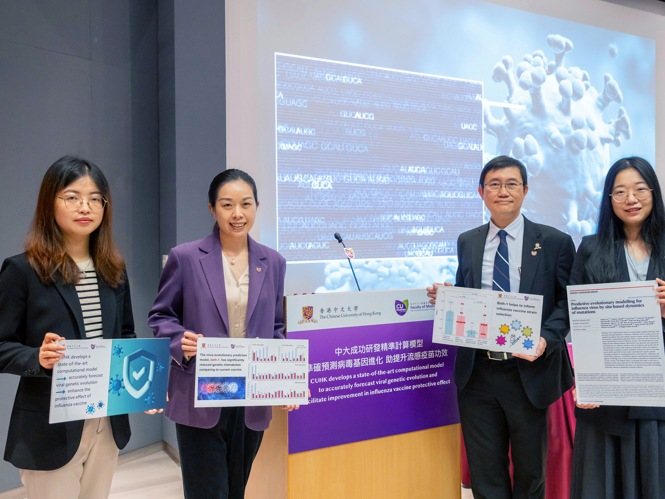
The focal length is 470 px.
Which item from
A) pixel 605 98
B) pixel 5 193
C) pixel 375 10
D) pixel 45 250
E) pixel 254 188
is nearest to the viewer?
pixel 45 250

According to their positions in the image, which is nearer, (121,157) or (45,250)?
(45,250)

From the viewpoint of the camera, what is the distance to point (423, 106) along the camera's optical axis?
380 cm

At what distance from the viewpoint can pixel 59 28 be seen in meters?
3.08

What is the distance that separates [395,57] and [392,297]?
7.89ft

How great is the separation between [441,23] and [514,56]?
82 cm

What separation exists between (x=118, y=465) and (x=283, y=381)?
2.36 meters

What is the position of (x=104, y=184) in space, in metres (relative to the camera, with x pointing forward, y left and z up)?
(1.48, 0.71, 0.20)

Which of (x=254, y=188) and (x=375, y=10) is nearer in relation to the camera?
(x=254, y=188)

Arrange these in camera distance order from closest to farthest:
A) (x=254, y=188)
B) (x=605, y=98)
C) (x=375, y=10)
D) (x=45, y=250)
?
(x=45, y=250) → (x=254, y=188) → (x=375, y=10) → (x=605, y=98)

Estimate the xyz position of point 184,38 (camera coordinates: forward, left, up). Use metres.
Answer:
(3.08, 0.96, 1.38)

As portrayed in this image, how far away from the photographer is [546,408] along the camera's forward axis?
5.90 feet

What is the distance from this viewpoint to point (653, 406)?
150 centimetres

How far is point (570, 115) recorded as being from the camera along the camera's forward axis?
448 cm

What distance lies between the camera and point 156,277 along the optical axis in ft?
11.3

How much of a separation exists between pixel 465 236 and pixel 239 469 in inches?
49.9

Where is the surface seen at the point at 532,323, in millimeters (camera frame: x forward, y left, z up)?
(1666, -726, -267)

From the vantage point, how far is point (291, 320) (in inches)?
72.0

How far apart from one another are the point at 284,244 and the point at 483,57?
96.1 inches

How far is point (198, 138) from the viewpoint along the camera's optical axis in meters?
3.13

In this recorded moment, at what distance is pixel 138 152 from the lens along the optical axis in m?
3.37

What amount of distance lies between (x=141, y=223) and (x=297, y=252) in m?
1.14

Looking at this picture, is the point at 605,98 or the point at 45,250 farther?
the point at 605,98
